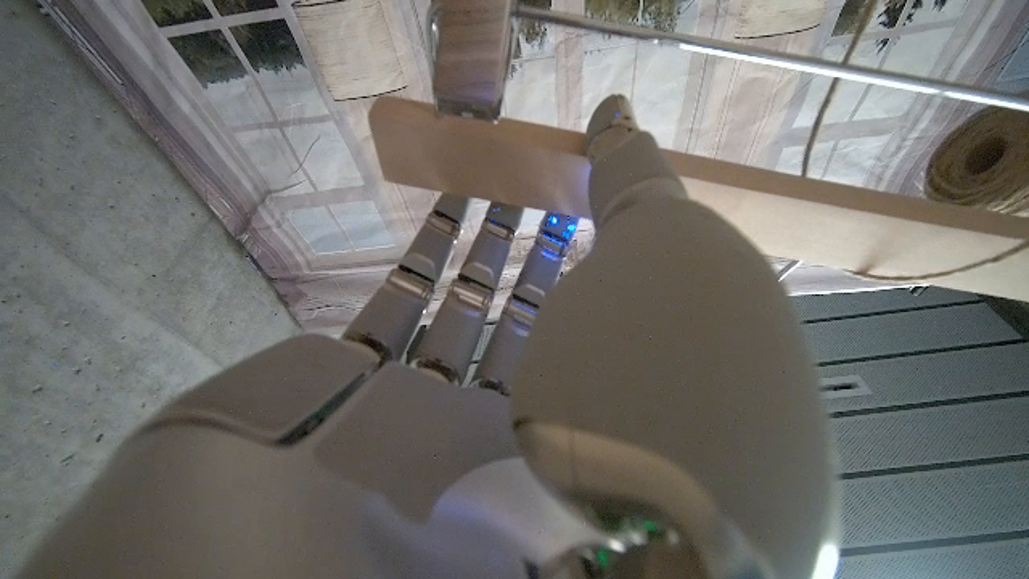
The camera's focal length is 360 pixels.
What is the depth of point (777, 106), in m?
0.556
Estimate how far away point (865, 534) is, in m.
1.216
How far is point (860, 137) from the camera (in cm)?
59.5
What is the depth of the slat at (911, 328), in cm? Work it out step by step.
Physical span ≈ 16.1 cm
Edges: (909, 313), (914, 351)
Span in the image = sqrt((914 - 909)^2 + (351 - 313)^2) = 38 px
Depth = focal length * physical span / span in the image = 360 * 16.1 / 38 = 152.5 cm
